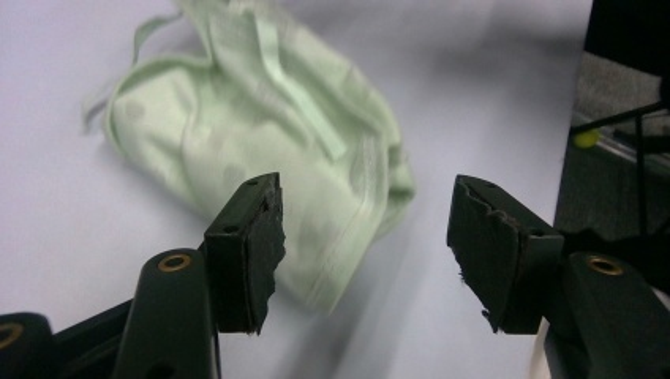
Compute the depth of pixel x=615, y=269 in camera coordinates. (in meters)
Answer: About 0.065 metres.
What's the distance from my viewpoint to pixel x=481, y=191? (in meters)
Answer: About 0.090 metres.
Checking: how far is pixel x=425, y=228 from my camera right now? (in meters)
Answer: About 0.170 metres.
